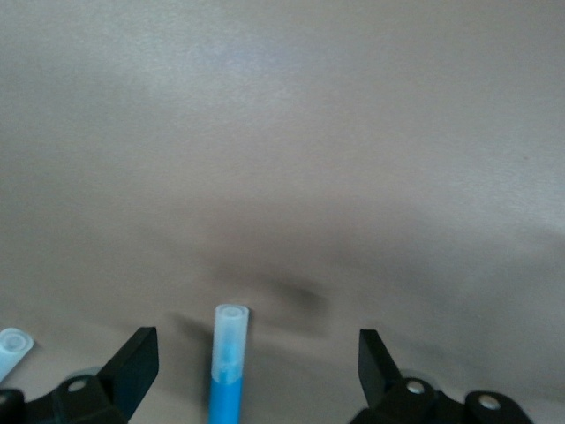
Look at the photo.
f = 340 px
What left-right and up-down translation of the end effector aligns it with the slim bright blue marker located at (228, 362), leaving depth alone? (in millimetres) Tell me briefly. Roughly 17 mm left and 14 mm down.
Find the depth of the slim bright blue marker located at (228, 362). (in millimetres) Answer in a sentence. I'd say 167 mm.
